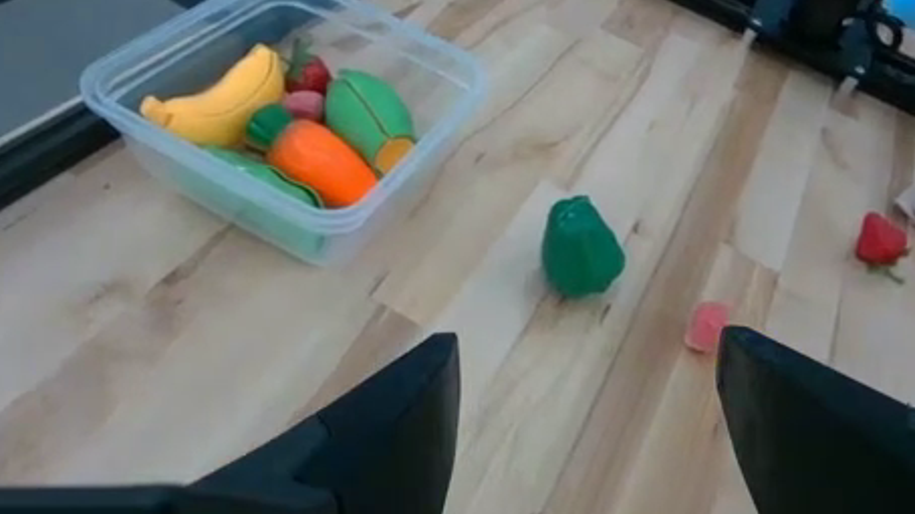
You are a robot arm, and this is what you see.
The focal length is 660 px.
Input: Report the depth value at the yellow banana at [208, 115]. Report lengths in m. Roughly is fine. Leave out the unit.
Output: 0.38
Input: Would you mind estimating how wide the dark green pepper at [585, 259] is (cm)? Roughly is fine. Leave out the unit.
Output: 5
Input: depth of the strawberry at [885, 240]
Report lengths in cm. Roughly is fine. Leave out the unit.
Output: 47
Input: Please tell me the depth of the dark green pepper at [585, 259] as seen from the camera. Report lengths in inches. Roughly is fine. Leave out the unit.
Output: 15
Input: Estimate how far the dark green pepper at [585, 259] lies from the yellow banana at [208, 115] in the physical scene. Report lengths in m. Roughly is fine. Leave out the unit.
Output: 0.23
